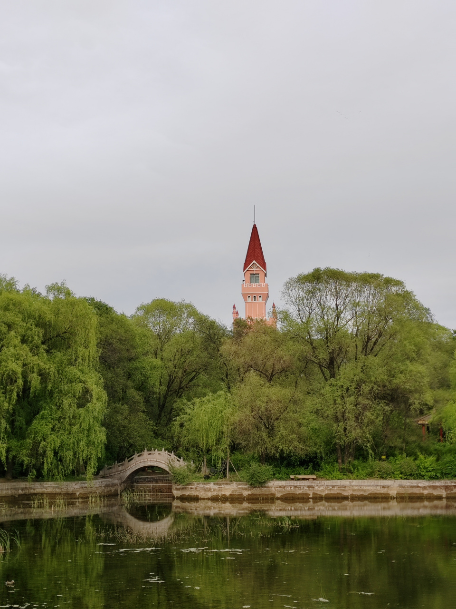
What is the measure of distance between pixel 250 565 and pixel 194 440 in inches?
836

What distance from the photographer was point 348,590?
15.7 metres

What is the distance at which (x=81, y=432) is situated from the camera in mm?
34406

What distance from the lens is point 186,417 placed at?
4038 cm

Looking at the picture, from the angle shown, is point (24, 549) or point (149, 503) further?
point (149, 503)

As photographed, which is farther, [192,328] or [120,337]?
[192,328]

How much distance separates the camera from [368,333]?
39.3 m

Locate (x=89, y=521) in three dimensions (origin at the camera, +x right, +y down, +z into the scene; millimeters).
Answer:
(-5780, 9001, 27953)

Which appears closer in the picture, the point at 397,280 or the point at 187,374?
the point at 397,280

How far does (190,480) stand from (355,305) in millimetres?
13754

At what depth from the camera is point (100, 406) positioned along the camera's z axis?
116ft

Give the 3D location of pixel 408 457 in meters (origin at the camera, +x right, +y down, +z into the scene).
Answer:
(10.26, 8.67, 38.16)

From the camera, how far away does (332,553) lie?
66.6ft

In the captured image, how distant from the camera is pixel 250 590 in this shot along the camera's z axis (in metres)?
15.6

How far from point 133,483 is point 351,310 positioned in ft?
57.3

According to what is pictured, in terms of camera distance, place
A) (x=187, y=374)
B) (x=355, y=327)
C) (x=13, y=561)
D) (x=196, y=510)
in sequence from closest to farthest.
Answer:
(x=13, y=561)
(x=196, y=510)
(x=355, y=327)
(x=187, y=374)

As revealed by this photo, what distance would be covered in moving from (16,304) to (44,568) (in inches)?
747

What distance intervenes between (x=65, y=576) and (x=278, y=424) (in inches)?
845

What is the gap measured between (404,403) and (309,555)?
1982 centimetres

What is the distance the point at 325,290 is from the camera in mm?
40031

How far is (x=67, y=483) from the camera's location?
35594 mm

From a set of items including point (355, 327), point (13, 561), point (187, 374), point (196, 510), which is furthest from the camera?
point (187, 374)

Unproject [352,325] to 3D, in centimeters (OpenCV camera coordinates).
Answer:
(731, 121, 3941)
